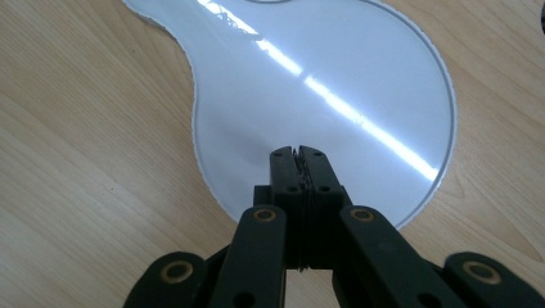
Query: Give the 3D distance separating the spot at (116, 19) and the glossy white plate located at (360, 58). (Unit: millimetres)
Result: They're about 169 millimeters apart.
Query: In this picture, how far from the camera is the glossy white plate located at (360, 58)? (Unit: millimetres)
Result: The glossy white plate located at (360, 58) sits about 180 millimeters away.
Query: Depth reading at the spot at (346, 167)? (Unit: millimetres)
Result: The depth is 186 millimeters.
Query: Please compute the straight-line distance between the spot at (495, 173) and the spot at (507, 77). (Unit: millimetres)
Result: Estimated: 65 millimeters.
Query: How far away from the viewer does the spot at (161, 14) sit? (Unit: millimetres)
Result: Maybe 181 millimeters.
